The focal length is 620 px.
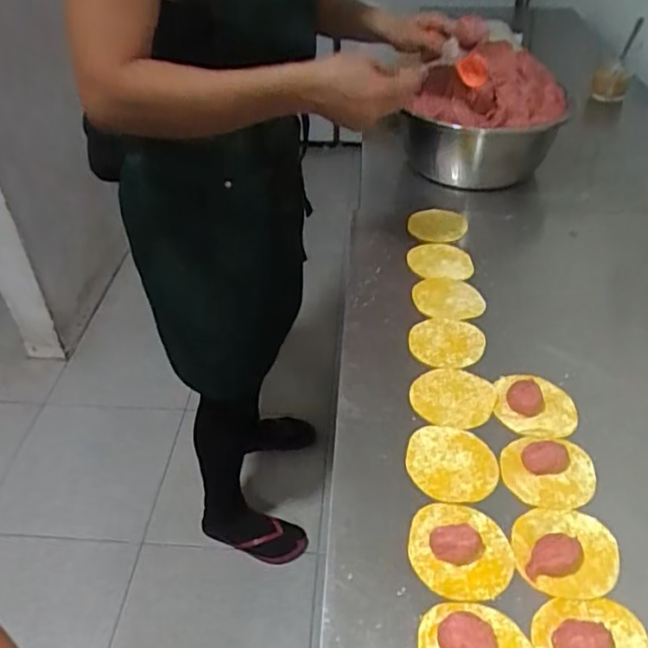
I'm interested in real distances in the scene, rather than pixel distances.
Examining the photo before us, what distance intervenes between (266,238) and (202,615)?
0.837 meters

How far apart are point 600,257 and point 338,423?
50.7 cm

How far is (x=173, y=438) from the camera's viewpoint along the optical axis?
161.4cm

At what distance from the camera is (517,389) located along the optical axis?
0.625 metres

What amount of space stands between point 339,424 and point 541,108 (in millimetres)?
583

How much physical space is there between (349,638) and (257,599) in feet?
3.029

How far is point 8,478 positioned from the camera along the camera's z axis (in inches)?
60.01

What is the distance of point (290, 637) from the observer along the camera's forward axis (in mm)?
1238

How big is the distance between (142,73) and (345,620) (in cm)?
58.6

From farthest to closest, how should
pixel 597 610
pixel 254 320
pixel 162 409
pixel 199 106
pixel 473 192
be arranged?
pixel 162 409
pixel 254 320
pixel 473 192
pixel 199 106
pixel 597 610

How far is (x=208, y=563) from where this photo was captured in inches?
53.67

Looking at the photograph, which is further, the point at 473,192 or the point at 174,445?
the point at 174,445

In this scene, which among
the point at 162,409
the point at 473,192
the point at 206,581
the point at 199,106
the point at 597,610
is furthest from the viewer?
the point at 162,409

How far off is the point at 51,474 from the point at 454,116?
126.6 cm

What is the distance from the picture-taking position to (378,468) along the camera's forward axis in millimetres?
581

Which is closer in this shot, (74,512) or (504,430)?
(504,430)

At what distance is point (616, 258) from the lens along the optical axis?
909mm

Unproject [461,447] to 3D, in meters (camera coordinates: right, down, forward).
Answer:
(0.132, 0.119, 0.590)

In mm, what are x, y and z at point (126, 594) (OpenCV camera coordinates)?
(-429, 588, 1336)

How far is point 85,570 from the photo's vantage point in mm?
1366

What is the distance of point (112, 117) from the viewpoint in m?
0.764

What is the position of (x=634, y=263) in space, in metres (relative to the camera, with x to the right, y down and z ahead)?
(0.465, -0.091, 0.921)

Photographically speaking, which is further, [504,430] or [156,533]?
[156,533]
